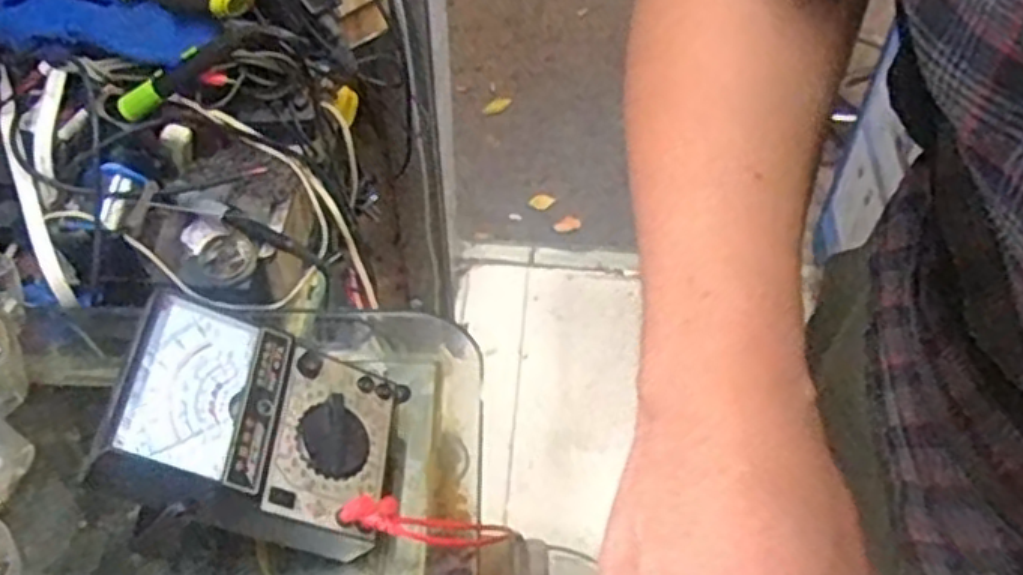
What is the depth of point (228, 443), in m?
0.502
